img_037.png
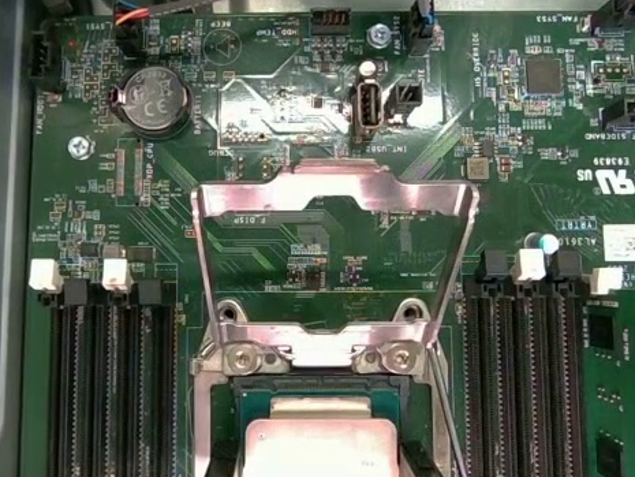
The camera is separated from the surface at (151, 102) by sixteen centimetres.
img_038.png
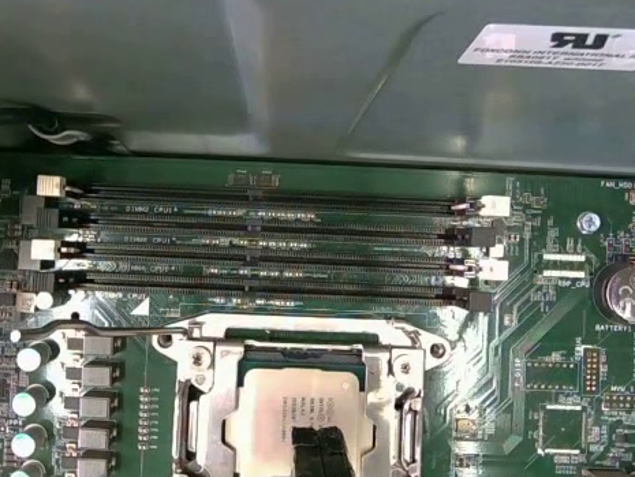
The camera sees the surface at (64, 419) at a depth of eighteen centimetres.
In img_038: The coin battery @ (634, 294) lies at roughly nineteen centimetres from the camera.
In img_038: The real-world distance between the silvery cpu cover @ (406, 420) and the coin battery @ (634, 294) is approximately nine centimetres.
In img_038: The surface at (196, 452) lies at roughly eighteen centimetres from the camera.
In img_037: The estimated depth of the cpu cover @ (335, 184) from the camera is twelve centimetres.
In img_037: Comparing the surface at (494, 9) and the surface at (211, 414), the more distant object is the surface at (494, 9).
